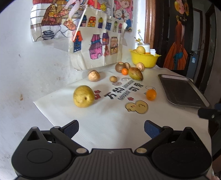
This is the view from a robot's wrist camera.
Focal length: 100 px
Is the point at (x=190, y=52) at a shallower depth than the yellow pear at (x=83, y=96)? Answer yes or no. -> no
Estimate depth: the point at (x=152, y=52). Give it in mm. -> It's about 624 millimeters away.
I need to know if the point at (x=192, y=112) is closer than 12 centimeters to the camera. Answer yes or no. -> no
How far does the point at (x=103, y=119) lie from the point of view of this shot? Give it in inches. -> About 8.9 inches from the camera.
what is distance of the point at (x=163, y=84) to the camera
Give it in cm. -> I'd estimate 40.0 centimeters.
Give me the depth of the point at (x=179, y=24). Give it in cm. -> 76.6 centimeters.
